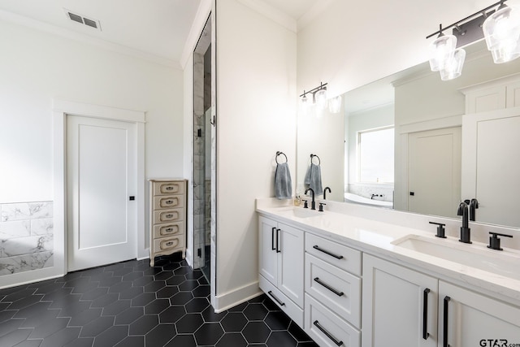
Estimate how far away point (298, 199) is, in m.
2.236
